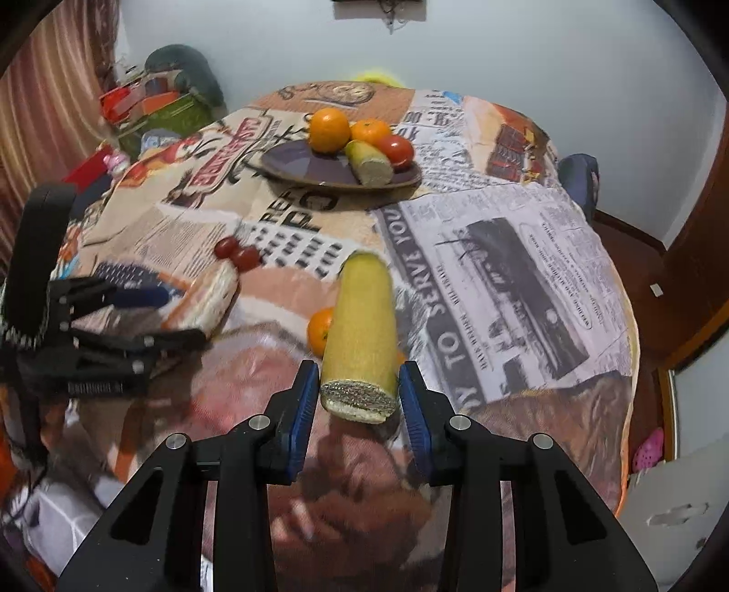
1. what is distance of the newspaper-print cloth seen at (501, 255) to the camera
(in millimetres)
I'd say 237 millimetres.
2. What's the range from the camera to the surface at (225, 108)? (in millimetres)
The surface at (225, 108) sits about 1239 millimetres away.
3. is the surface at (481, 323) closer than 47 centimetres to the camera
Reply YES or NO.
YES
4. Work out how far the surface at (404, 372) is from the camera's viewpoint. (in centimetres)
I'd say 10.9 centimetres.
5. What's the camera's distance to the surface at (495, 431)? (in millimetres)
Around 157 millimetres.
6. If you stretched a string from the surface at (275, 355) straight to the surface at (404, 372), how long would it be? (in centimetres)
Looks like 10.8 centimetres.
